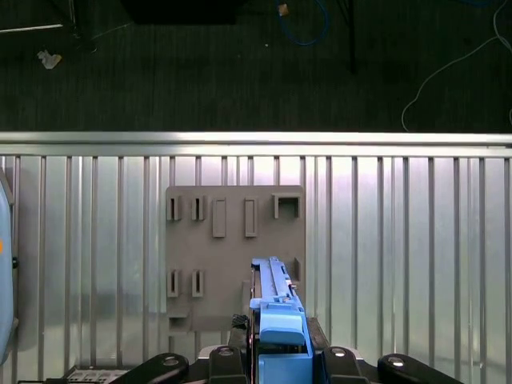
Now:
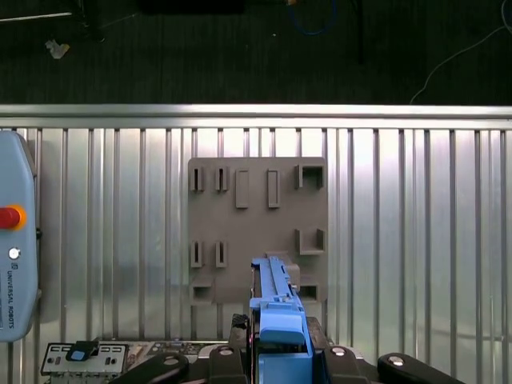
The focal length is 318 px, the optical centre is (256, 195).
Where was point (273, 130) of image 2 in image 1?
[251, 158]
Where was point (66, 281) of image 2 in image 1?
[43, 308]
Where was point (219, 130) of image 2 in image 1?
[197, 158]
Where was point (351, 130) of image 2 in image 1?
[330, 157]
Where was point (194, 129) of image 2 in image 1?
[171, 157]
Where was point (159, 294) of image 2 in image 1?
[137, 321]
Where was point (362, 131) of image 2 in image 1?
[340, 159]
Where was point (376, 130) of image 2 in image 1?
[355, 157]
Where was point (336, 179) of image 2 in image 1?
[314, 208]
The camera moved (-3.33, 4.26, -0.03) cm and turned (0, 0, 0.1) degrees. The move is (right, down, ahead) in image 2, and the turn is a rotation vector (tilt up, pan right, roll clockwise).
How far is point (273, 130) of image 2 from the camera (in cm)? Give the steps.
In image 1: (251, 158)
Lens distortion: small
Corrected for the turn = (251, 158) rotated by (0, 0, -0.1) degrees = (251, 158)
Shift in y = 158 - 130 = 28 px
Pixels from centre = 158 - 195 = -37 px
Depth = (focal length * move down - pixels from centre * move ahead) / shift = (318 * 4.26 - (-37) * (-0.03)) / 28 = (1354.68 - 1.11) / 28 = 1353.57 / 28 = 48.3 cm
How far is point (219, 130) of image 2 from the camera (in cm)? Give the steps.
In image 1: (197, 158)
Lens distortion: small
Corrected for the turn = (197, 158) rotated by (0, 0, -0.1) degrees = (197, 158)
Shift in y = 158 - 130 = 28 px
Pixels from centre = 158 - 195 = -37 px
Depth = (focal length * move down - pixels from centre * move ahead) / shift = (318 * 4.26 - (-37) * (-0.03)) / 28 = (1354.68 - 1.11) / 28 = 1353.57 / 28 = 48.3 cm
